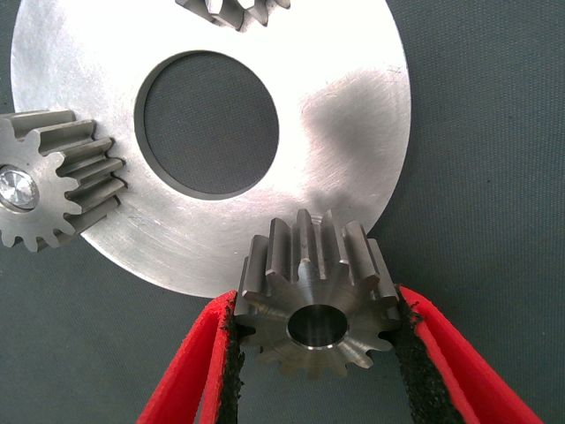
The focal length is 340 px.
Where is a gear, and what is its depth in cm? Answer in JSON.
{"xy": [55, 190], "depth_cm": 9.7}
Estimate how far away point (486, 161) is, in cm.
12.1
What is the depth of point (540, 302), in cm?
14.2
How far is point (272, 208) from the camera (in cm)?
12.5
